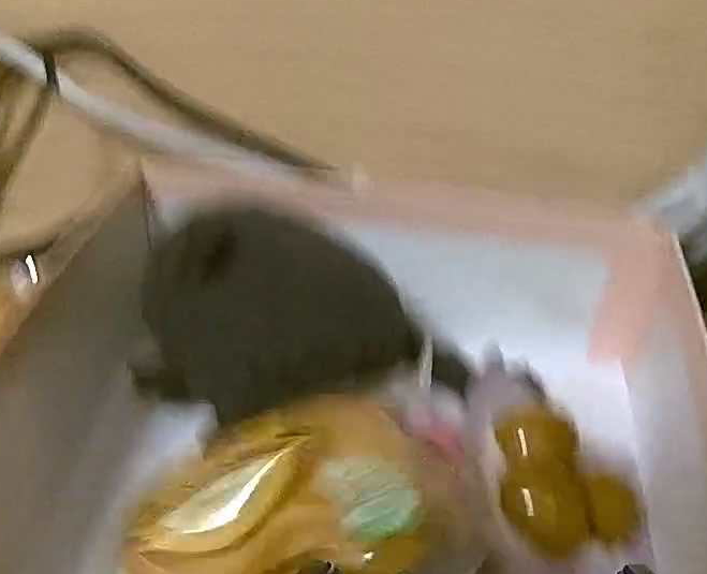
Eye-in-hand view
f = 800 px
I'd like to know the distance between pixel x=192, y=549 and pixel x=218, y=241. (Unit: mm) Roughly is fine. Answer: 92
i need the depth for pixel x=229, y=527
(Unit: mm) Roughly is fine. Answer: 166
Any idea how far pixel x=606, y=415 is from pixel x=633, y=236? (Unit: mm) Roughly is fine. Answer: 60
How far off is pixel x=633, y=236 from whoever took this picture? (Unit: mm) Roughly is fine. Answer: 239
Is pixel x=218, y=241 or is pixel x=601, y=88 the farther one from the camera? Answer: pixel x=601, y=88
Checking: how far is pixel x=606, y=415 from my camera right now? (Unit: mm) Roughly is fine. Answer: 250
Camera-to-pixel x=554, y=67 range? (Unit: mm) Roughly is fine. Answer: 283
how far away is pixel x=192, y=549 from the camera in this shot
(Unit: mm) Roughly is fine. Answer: 166
